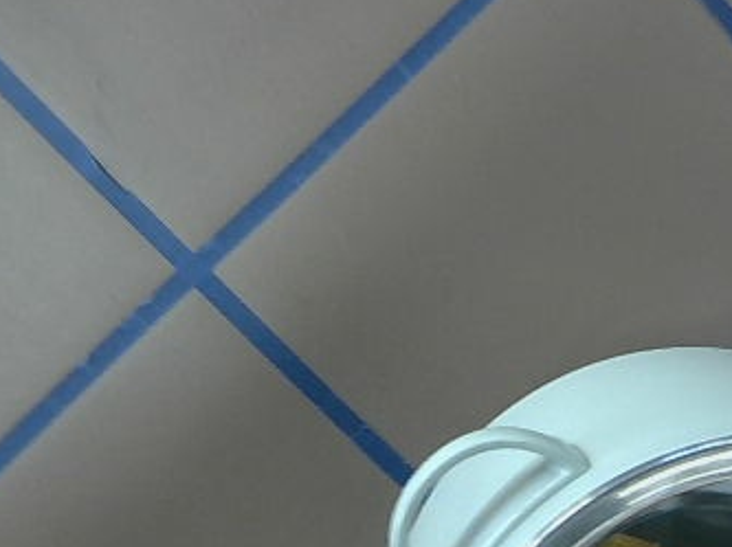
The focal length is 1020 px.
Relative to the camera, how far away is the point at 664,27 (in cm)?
42.0

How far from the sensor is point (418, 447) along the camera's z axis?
443 mm

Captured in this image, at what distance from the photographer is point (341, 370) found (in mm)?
438

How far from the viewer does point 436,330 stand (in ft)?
1.431

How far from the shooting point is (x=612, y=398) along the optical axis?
1.214 feet

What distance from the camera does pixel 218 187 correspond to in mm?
427

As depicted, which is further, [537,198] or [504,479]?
[537,198]

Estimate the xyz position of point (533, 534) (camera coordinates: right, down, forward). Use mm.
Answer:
(51, 80, 311)

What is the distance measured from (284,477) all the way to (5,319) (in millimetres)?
133

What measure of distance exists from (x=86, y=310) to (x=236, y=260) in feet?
0.213

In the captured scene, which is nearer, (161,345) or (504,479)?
(504,479)

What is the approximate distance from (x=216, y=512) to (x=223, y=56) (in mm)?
193

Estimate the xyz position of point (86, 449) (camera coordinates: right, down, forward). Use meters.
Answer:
(-0.117, 0.074, 0.441)

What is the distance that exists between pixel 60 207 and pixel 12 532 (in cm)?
14.0

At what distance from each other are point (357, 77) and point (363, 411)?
0.142m

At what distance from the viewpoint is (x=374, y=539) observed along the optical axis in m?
0.447

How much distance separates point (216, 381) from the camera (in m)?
0.438

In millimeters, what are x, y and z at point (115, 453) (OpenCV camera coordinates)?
(-105, 76, 441)

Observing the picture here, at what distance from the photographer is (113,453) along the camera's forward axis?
0.441 metres

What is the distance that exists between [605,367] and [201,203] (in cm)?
18.0
